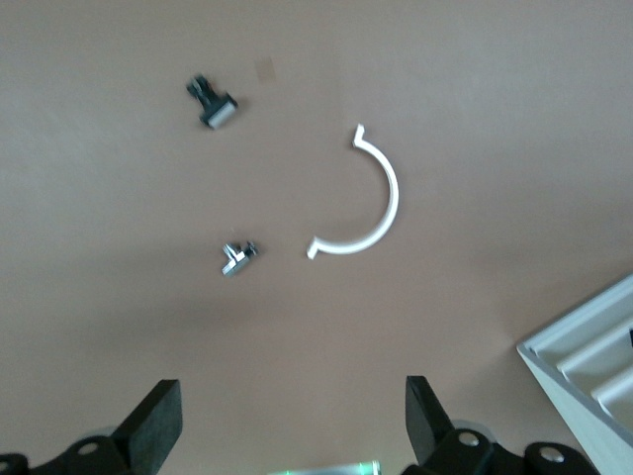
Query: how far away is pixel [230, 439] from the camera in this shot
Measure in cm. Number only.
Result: 62.7
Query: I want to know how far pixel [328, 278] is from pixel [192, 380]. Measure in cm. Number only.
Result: 27.2
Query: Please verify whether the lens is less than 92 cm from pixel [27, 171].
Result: Yep
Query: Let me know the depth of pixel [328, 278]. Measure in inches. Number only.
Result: 22.6
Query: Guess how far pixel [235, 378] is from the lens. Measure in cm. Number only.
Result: 60.4
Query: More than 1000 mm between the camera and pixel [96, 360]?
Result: Nope
